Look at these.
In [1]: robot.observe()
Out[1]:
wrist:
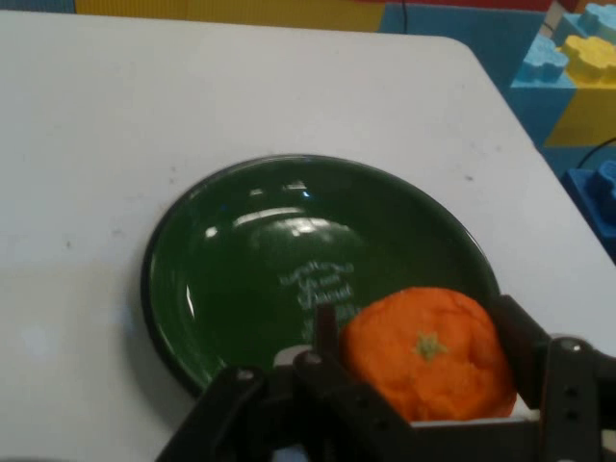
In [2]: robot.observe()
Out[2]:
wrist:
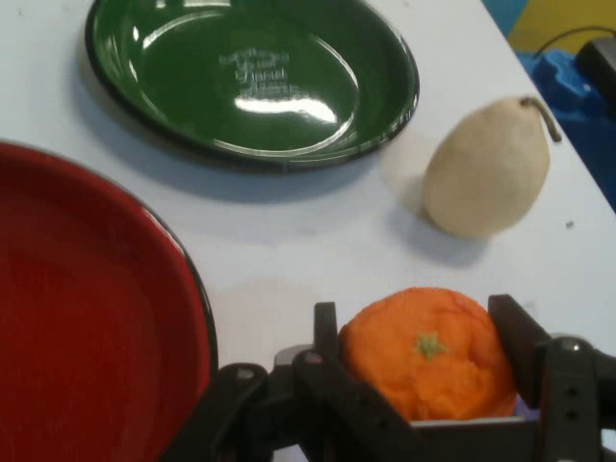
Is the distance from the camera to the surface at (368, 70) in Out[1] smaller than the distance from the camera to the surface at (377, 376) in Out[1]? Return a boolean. false
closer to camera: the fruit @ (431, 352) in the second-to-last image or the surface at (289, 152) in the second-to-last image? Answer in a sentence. It's the fruit @ (431, 352) in the second-to-last image.
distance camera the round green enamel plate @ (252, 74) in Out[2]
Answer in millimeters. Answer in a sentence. The camera is 419 mm from the round green enamel plate @ (252, 74) in Out[2].
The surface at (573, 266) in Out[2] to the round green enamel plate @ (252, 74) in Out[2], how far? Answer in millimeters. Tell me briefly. Looks like 254 mm.
